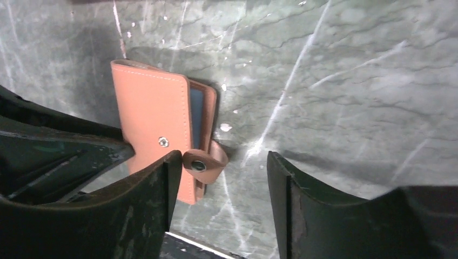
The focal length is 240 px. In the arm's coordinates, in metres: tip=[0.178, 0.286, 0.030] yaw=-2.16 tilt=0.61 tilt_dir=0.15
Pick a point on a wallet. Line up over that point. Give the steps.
Wallet: pixel (166, 102)
Where the gripper would land: (238, 142)
Gap right in the image: about -0.041 m
Gap up in the image: about 0.031 m
Image right, in the arm's axes = (cos(yaw), sin(yaw)) = (cos(-2.16), sin(-2.16)) = (-0.556, -0.831)
Image up, in the arm's axes = (-sin(yaw), cos(yaw)) = (0.831, -0.556)
Move = gap right * image right + gap up * image up = -0.041 * (-0.556, -0.831) + 0.031 * (0.831, -0.556) = (0.049, 0.017) m
Target = tip + move = (0.178, 0.286) + (0.049, 0.017) = (0.227, 0.303) m
Distance to move = sqrt(0.049^2 + 0.017^2) = 0.052 m
Lined up already (within 0.02 m)? 0.052 >= 0.02, so no
